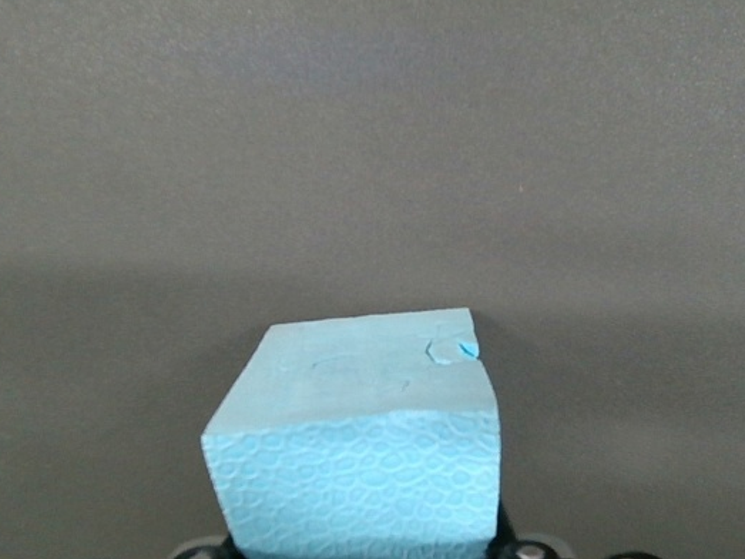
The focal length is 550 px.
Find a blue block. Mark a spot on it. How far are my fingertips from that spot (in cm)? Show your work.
Where the fingertips would meet: pixel (381, 530), depth ≈ 16.4 cm
Blue block: pixel (352, 439), depth ≈ 11.1 cm
Forward = object depth − fingertip depth = 11.1 − 16.4 = -5.3 cm
Right of the fingertips ≈ -0.2 cm
Down from the fingertips ≈ -3.8 cm
Straight-line distance = √(forward² + right² + down²) = √((-5.3)² + (-0.2)² + (-3.8)²) = 6.5 cm
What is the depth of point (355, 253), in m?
0.165
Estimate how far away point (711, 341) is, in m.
0.167
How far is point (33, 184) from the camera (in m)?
0.163
